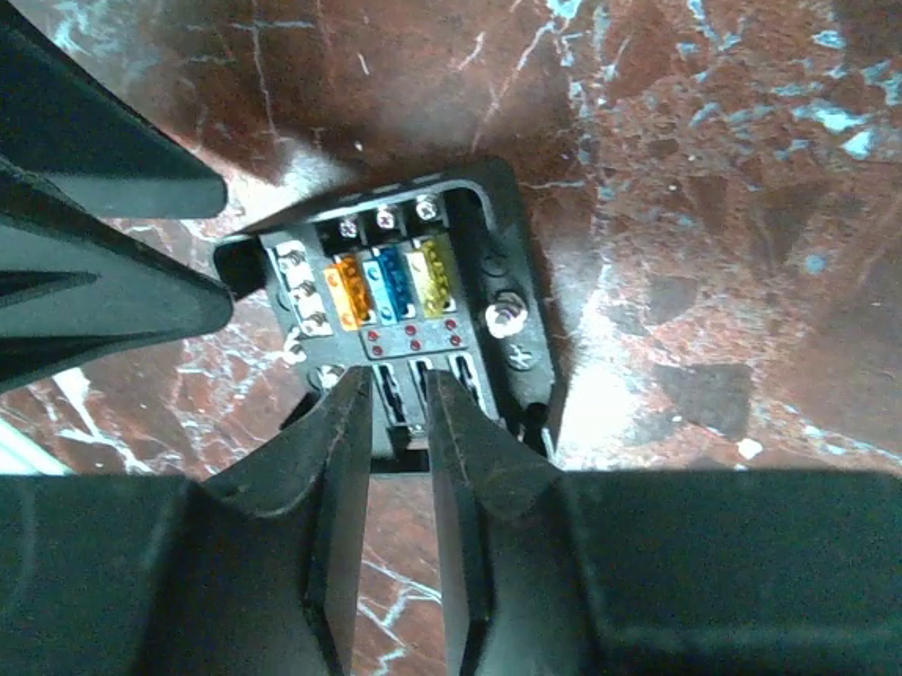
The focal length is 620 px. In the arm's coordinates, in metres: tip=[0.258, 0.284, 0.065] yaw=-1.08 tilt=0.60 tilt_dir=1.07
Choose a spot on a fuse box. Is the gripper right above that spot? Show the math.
Fuse box: pixel (399, 301)
Spot straight below the gripper: (419, 331)
Offset right in the picture ~ -0.004 m
Offset up in the picture ~ 0.009 m
Picture right, in the arm's axes = (cos(yaw), sin(yaw)) = (cos(-1.08), sin(-1.08)) = (0.471, -0.882)
Picture up, in the arm's axes = (-sin(yaw), cos(yaw)) = (0.882, 0.471)
Move = offset right * picture right + offset up * picture up = -0.004 * (0.471, -0.882) + 0.009 * (0.882, 0.471) = (0.006, 0.008) m
Target = tip + move = (0.258, 0.284) + (0.006, 0.008) = (0.264, 0.292) m
Distance to move = sqrt(0.006**2 + 0.008**2) = 0.010 m
Lined up (within 0.02 m)? 0.010 < 0.02, so yes
